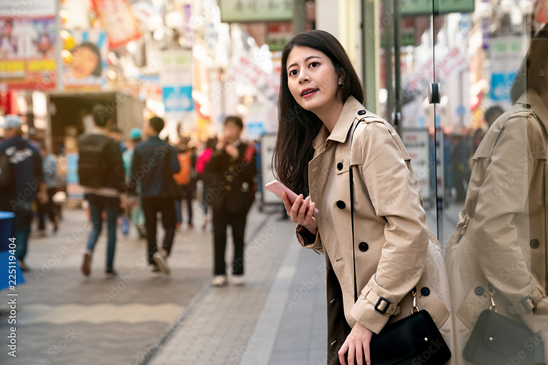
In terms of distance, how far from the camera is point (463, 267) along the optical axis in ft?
7.22

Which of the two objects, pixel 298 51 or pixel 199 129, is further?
pixel 199 129

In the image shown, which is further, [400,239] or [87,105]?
[87,105]

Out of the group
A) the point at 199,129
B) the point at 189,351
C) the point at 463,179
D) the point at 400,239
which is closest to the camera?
the point at 400,239

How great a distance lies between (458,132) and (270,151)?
5872 mm

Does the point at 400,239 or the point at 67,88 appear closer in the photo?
the point at 400,239

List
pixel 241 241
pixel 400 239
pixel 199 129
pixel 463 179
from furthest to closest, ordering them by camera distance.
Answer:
pixel 199 129, pixel 241 241, pixel 463 179, pixel 400 239

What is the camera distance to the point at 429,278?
1894 mm

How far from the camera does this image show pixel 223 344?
5.12 meters

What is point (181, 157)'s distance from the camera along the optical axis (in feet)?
47.1

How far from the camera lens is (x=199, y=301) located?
22.0 feet

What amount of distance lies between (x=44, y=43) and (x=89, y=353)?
9.15 meters

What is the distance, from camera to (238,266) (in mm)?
7516

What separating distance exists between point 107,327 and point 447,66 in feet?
13.2

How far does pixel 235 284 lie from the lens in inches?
296

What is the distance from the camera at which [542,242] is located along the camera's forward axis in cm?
186

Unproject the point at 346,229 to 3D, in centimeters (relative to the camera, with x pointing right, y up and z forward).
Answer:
(25, -16, 198)

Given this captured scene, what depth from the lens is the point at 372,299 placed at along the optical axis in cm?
184

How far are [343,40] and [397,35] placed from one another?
403 cm

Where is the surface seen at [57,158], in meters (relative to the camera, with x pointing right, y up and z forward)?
(-6.89, 0.75, 18.08)

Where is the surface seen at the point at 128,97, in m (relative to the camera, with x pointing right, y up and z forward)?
(-4.37, 2.55, 17.05)

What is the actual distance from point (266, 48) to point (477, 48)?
430 inches

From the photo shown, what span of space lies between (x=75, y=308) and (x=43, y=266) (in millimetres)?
2849
